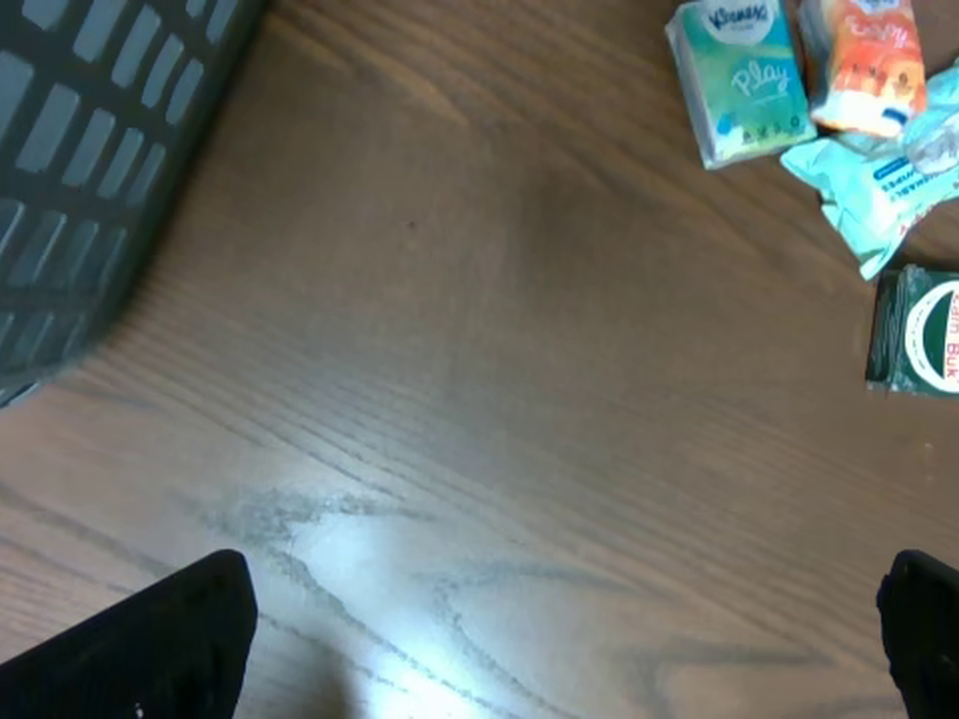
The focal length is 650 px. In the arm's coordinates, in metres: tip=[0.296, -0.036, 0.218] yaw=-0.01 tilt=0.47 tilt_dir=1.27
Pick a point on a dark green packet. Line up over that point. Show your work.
Dark green packet: pixel (946, 310)
Going straight down, the gripper lands at: (492, 423)
Error right in the picture: about 0.223 m
Error up in the picture: about 0.059 m
Picture right, in the arm's axes = (cos(yaw), sin(yaw)) = (cos(-0.01), sin(-0.01)) = (1.000, -0.010)
Picture up, in the arm's axes = (-sin(yaw), cos(yaw)) = (0.010, 1.000)
Move = error right * picture right + error up * picture up = 0.223 * (1.000, -0.010) + 0.059 * (0.010, 1.000) = (0.224, 0.057) m
New position = tip + move = (0.296, -0.036) + (0.224, 0.057) = (0.520, 0.021) m
Length of the move = sqrt(0.224^2 + 0.057^2) = 0.231 m
Lined up before moving (within 0.02 m)? 0.231 >= 0.02, so no
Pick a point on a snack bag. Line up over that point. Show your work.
Snack bag: pixel (862, 40)
Going straight down, the gripper lands at: (492, 423)
Error right in the picture: about 0.160 m
Error up in the picture: about 0.177 m
Picture right, in the arm's axes = (cos(yaw), sin(yaw)) = (cos(-0.01), sin(-0.01)) = (1.000, -0.010)
Picture up, in the arm's axes = (-sin(yaw), cos(yaw)) = (0.010, 1.000)
Move = error right * picture right + error up * picture up = 0.160 * (1.000, -0.010) + 0.177 * (0.010, 1.000) = (0.162, 0.175) m
New position = tip + move = (0.296, -0.036) + (0.162, 0.175) = (0.458, 0.139) m
Length of the move = sqrt(0.162^2 + 0.175^2) = 0.238 m
Lined up before moving (within 0.02 m)? 0.238 >= 0.02, so no
